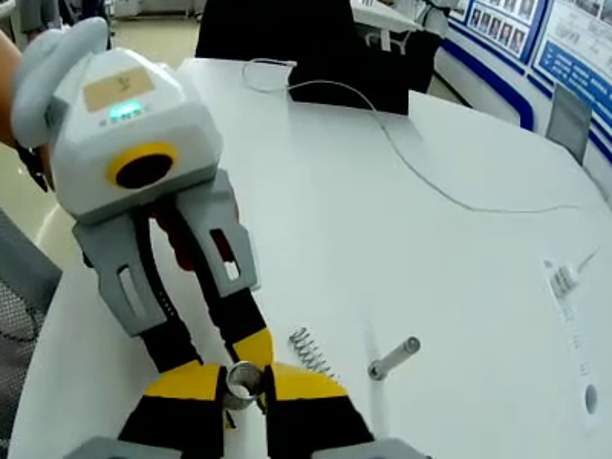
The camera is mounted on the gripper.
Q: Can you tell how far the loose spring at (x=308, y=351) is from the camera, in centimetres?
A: 22.9 centimetres
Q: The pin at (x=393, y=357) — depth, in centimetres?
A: 20.9 centimetres
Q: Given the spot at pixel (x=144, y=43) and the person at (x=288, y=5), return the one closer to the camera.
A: the person at (x=288, y=5)
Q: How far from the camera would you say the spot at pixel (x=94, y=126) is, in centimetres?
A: 8.5 centimetres
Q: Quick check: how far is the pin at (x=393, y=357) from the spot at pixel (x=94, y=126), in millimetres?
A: 218 millimetres
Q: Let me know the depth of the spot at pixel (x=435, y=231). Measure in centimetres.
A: 36.5 centimetres
